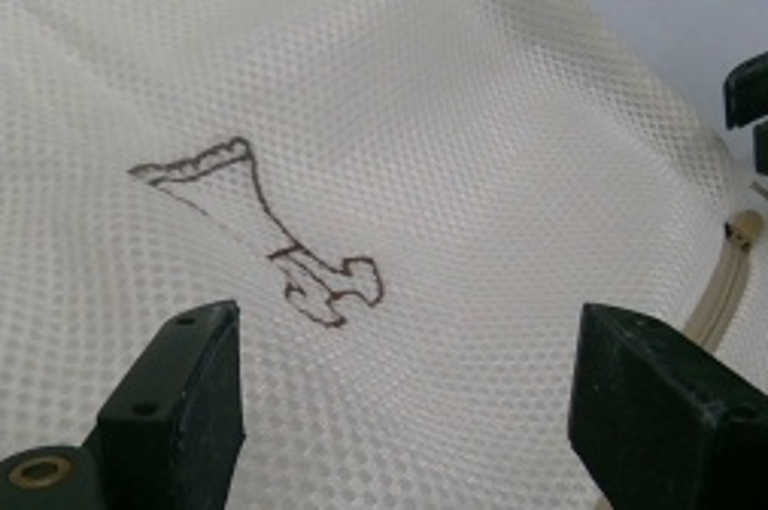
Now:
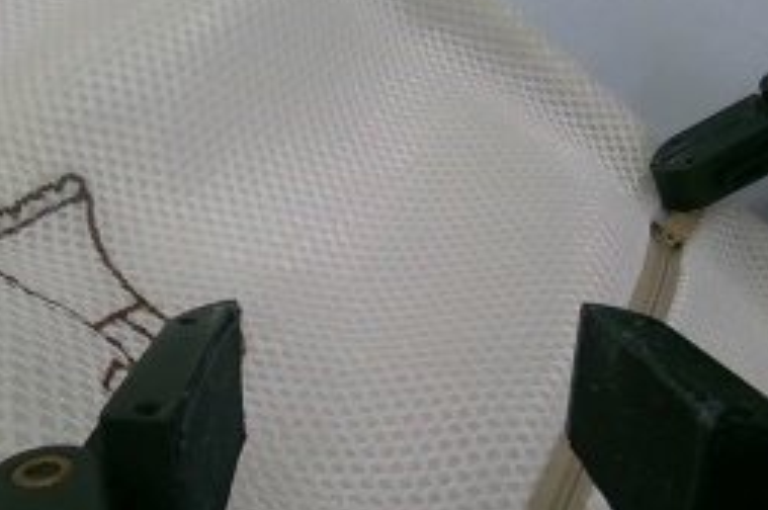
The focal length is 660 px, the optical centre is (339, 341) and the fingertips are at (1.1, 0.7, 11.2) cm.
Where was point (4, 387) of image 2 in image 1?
[205, 294]
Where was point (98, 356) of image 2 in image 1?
[276, 279]
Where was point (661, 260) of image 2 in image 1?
[734, 256]
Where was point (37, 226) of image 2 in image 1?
[213, 177]
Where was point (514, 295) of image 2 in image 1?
[605, 276]
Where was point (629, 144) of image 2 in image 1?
[708, 154]
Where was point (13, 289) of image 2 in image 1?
[207, 221]
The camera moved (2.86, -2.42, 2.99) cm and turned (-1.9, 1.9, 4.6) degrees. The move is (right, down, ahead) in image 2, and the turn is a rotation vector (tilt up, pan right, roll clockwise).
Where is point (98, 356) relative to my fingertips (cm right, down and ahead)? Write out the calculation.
Match in image 1: (276, 279)
Lens distortion: small
Corrected for the turn = (276, 279) rotated by (1.9, -1.9, -4.6) degrees = (248, 263)
Disparity in x = 248 - 98 = 150 px
Pixels from centre = 248 - 339 = -91 px
Depth = (focal length * move right - pixels from centre * move ahead) / disparity = (660 * 2.86 - (-91) * 2.99) / 150 = (1887.6 - (-272.09)) / 150 = 2159.69 / 150 = 14.4 cm
Right of the camera = (x - centre x) * depth / focal length = (98 - 339) * 14.4 / 660 = -5.3 cm
Down from the camera = (y - centre y) * depth / focal length = (356 - 341) * 14.4 / 660 = 0.3 cm
From the fingertips = (right, down, depth) - fingertips = (-5.3, 0.3, 14.4) - (1.1, 0.7, 11.2) = (-6.4, -0.4, 3.2) cm
Between the fingers? no
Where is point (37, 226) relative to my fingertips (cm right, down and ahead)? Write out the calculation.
Match in image 1: (213, 177)
Lens distortion: small
Corrected for the turn = (213, 177) rotated by (1.9, -1.9, -4.6) degrees = (175, 164)
Disparity in x = 175 - 37 = 138 px
Pixels from centre = 175 - 339 = -164 px
Depth = (focal length * move right - pixels from centre * move ahead) / disparity = (660 * 2.86 - (-164) * 2.99) / 138 = (1887.6 - (-490.36)) / 138 = 2377.96 / 138 = 17.2 cm
Right of the camera = (x - centre x) * depth / focal length = (37 - 339) * 17.2 / 660 = -7.9 cm
Down from the camera = (y - centre y) * depth / focal length = (226 - 341) * 17.2 / 660 = -3.0 cm
From the fingertips = (right, down, depth) - fingertips = (-7.9, -3.0, 17.2) - (1.1, 0.7, 11.2) = (-9.0, -3.7, 6.0) cm
Between the fingers? no
